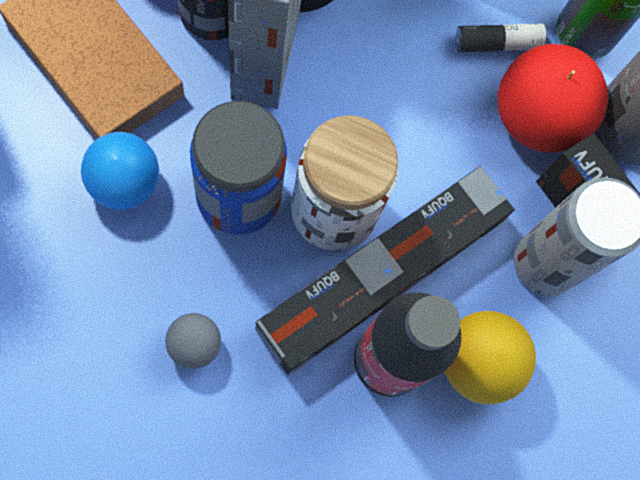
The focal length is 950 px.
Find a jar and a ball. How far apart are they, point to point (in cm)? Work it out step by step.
Jar: at (238, 166), depth ≈ 61.3 cm
Ball: at (193, 340), depth ≈ 65.8 cm
Offset across the image ≈ 12.3 cm
Depth offset = 65.8 - 61.3 = 4.5 cm
Distance = √(offset across the image² + depth offset²) = √(12.3² + 4.5²) = 13.1 cm
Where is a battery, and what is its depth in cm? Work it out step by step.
Pixel: (499, 37)
Edge pixels: (455, 39), (545, 36)
Size in pixels = √((545 - 455)² + (39 - 36)²) = 90 px
Actual size ≈ 7.3 cm
Distance from the camera = focal length · actual size / size in pixels = 950 · 7.3 / 90 = 77.1 cm
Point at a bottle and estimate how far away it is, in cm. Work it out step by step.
Pixel: (408, 344)
Edge pixels: (379, 315), (438, 374)
Size in pixels = √((438 - 379)² + (374 - 315)²) = 83 px
Actual size ≈ 5.2 cm
Distance from the camera = focal length · actual size / size in pixels = 950 · 5.2 / 83 = 59.5 cm
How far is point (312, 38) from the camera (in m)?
0.768
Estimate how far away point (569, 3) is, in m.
0.754
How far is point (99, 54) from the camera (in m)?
0.720
